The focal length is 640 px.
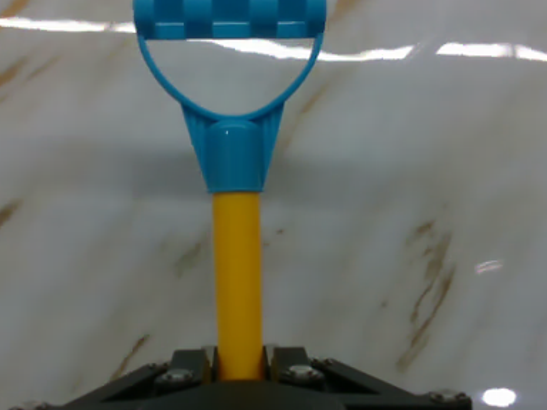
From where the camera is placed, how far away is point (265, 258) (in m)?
0.32

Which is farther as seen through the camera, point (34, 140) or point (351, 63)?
point (351, 63)

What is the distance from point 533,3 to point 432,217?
0.14 metres

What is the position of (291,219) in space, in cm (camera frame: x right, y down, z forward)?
(0.9, 0.7, 32.2)

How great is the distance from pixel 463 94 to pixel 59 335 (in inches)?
9.37

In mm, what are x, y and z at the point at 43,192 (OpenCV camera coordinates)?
(-114, -6, 315)

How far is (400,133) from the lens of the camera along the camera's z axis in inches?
13.25

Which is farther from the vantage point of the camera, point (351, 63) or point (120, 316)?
point (351, 63)

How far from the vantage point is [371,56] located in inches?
13.59

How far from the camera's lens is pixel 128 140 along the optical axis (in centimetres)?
32.4

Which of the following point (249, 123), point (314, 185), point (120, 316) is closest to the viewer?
point (249, 123)

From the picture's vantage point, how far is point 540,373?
1.034 ft

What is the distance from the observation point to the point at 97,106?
0.33 metres

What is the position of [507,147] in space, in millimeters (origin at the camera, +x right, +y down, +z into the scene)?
(122, -30, 340)

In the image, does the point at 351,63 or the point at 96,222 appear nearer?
the point at 96,222

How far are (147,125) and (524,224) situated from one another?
19.8 centimetres

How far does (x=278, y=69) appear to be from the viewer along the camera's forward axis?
13.35 inches

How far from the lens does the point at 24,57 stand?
1.081 ft

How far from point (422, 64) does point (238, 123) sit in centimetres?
21.1

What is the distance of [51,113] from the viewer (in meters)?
0.32

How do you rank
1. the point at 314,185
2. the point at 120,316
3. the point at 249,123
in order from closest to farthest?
the point at 249,123 → the point at 120,316 → the point at 314,185

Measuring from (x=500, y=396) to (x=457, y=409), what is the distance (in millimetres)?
208

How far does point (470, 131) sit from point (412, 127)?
0.101ft
